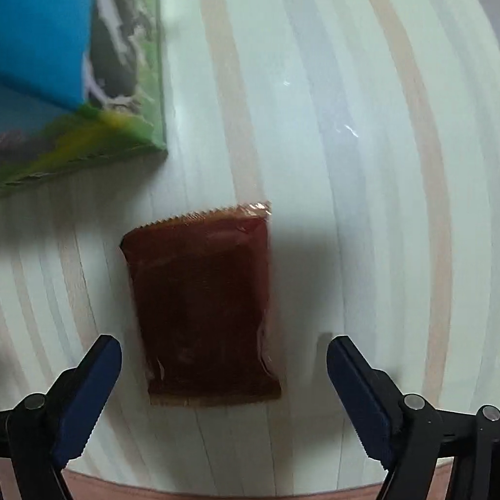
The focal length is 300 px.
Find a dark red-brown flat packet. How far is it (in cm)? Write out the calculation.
Location: (206, 302)
Edges: (136, 318), (268, 301)
Apparent span = sqrt((268 - 136)^2 + (318 - 301)^2) = 133 px
Actual span: about 5.6 cm
Distance = focal length * actual span / apparent span = 300 * 5.6 / 133 = 12.6 cm
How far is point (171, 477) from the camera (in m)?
0.148
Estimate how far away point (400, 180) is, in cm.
10.3
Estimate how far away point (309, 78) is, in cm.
10.3
